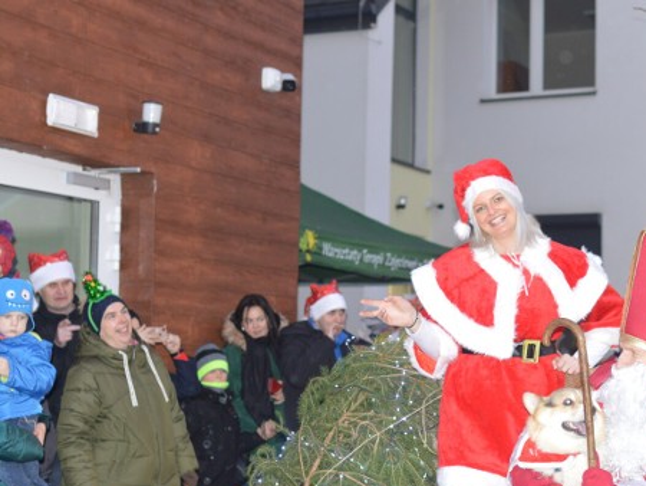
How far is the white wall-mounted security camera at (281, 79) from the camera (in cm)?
1068.8
